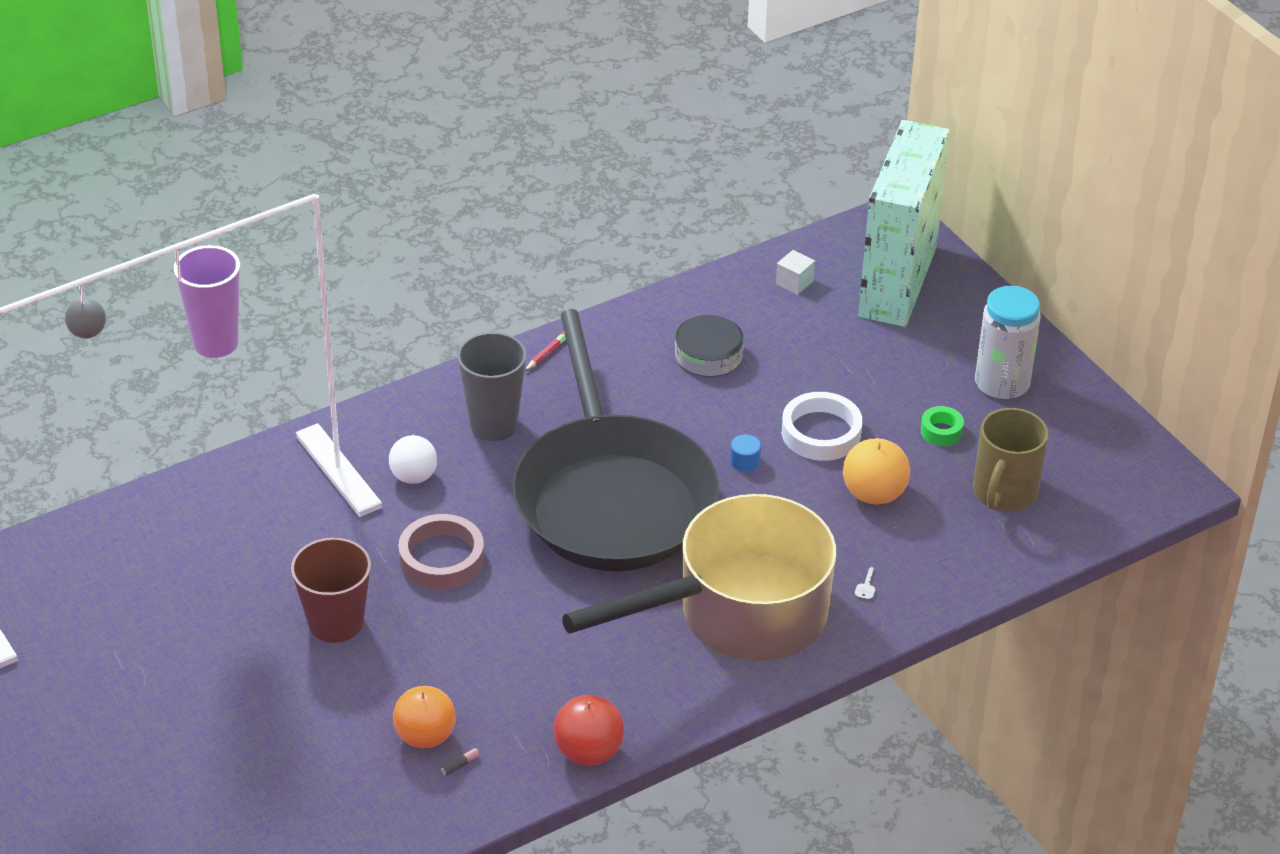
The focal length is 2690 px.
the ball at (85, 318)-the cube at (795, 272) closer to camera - The ball
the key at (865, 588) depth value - 10.1 feet
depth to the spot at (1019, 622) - 12.3 feet
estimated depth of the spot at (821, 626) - 9.9 feet
